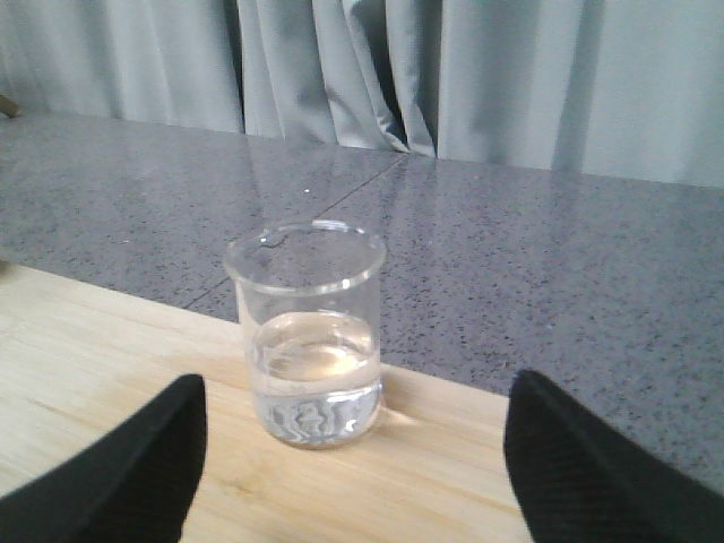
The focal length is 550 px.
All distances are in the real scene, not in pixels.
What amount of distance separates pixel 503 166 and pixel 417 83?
0.110 metres

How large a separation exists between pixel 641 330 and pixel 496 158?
288 millimetres

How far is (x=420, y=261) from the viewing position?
337mm

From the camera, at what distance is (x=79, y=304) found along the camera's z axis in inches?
10.23

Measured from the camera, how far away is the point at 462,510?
15.5 cm

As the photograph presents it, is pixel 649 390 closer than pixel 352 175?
Yes

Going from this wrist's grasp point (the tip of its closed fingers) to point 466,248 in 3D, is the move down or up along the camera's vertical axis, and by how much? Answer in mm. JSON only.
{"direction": "up", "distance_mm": 39}

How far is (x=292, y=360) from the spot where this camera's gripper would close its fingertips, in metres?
0.051

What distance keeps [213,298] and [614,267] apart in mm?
230

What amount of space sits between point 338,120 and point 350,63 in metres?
0.069

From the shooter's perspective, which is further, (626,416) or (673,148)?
(673,148)

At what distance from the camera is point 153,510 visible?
0.291 ft

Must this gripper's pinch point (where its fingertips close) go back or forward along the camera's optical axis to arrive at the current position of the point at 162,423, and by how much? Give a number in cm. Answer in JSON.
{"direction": "back", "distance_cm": 2.6}

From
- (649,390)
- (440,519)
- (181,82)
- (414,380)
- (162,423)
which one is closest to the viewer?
(162,423)

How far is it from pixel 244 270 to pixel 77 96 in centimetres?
68.1

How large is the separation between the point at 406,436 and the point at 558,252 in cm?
20.6

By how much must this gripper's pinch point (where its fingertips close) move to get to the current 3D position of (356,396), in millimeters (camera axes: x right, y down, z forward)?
(-4, 11, 58)

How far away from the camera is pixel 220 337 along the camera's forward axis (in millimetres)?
233

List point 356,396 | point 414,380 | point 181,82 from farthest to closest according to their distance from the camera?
point 181,82 > point 414,380 > point 356,396

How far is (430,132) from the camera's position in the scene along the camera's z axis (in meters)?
0.540

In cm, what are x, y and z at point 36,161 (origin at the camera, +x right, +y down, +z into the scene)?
(-31.9, -9.5, 54.1)

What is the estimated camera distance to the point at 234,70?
0.620 metres

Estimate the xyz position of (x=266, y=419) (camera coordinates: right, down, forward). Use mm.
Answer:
(-32, 51, 177)

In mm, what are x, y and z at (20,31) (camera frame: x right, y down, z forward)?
(-435, -288, 702)

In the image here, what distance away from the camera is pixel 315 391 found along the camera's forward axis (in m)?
0.168

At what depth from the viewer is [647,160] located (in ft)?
1.544
